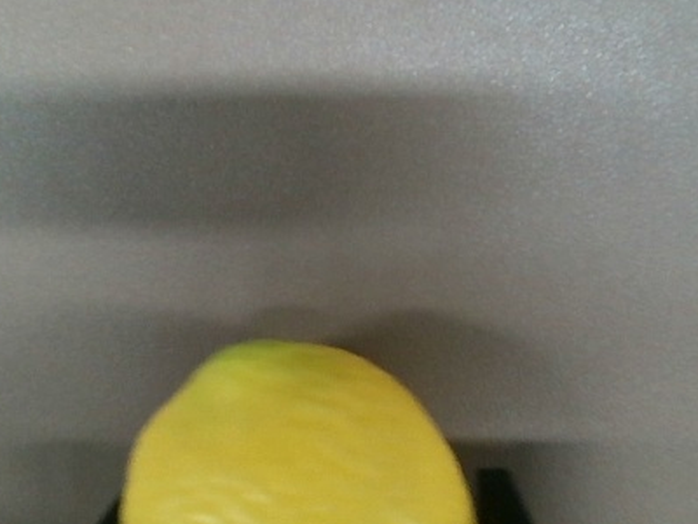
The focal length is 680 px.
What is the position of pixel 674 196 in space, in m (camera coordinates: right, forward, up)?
(0.067, 0.136, 0.013)

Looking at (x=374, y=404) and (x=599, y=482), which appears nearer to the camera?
(x=374, y=404)

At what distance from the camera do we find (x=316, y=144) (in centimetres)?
14.0

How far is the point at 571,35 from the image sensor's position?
13.1cm

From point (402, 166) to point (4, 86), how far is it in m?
0.09

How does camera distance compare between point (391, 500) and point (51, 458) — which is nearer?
point (391, 500)

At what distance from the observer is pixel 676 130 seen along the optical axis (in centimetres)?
13.3

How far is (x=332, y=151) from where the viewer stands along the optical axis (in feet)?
0.46

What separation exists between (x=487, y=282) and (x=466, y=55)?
4.7 centimetres

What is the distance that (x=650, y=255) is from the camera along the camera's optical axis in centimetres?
13.9

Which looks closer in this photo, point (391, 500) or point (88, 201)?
point (391, 500)

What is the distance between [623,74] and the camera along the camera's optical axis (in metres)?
0.13

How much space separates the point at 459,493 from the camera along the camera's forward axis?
4.70 inches

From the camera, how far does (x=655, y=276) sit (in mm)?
139

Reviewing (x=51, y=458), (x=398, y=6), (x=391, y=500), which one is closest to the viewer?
(x=391, y=500)

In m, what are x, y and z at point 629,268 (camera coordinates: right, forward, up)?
(0.059, 0.140, -0.001)

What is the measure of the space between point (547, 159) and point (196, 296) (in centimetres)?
8.0

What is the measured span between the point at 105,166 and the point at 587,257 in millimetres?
103

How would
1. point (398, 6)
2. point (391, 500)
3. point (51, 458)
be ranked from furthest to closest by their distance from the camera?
1. point (51, 458)
2. point (398, 6)
3. point (391, 500)

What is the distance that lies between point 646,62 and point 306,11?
0.225 ft

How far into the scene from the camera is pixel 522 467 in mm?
152

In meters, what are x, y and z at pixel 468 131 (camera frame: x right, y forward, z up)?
(0.024, 0.137, 0.027)

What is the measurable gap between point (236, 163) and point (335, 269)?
0.101 feet
